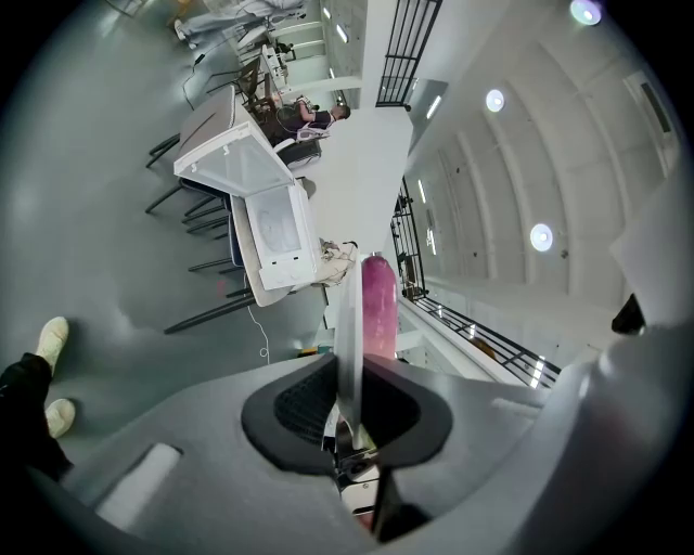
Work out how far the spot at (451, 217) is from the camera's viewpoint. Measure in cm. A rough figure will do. 520 centimetres.
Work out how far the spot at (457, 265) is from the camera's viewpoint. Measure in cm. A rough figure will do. 533 centimetres.
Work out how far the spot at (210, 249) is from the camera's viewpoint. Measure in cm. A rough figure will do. 119 centimetres.
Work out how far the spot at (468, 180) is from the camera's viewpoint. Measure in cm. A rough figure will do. 407 centimetres.
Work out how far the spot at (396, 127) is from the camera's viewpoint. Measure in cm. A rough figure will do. 318 centimetres.
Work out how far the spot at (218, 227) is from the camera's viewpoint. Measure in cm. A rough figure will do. 129 centimetres.
